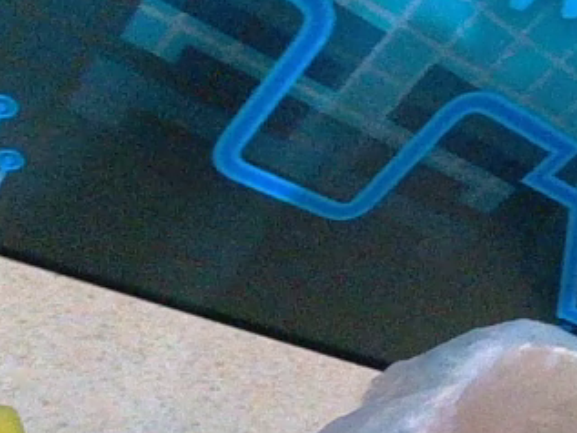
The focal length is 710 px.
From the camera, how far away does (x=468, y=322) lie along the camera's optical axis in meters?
0.655

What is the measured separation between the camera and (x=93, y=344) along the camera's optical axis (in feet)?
1.715

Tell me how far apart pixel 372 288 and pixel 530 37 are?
0.256 m

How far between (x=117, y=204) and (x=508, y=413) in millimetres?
316

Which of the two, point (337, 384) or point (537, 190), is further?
point (337, 384)

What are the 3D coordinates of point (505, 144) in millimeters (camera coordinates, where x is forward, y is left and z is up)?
(502, -157, 52)

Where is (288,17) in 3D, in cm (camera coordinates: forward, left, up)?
(41.4, 0.0, 11.8)

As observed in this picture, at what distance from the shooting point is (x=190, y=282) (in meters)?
0.574

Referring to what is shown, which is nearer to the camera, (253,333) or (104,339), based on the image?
(104,339)

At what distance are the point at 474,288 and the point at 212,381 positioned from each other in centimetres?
23.9

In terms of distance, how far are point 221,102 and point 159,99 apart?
39mm

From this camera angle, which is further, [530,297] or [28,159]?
[530,297]

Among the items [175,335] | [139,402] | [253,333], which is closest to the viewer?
[139,402]

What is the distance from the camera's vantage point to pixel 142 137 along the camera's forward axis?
1.535 feet

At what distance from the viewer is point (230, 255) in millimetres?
557

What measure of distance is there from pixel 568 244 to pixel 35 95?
0.431 m

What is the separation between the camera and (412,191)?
0.527 meters

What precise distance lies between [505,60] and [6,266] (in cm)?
37.6

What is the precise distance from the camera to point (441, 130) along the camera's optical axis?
0.487m

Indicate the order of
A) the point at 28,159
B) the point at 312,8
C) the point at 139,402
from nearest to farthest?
1. the point at 312,8
2. the point at 28,159
3. the point at 139,402

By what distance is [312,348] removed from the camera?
65.3 cm

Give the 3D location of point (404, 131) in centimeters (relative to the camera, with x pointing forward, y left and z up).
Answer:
(48.6, -8.1, 5.9)

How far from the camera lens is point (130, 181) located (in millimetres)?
494
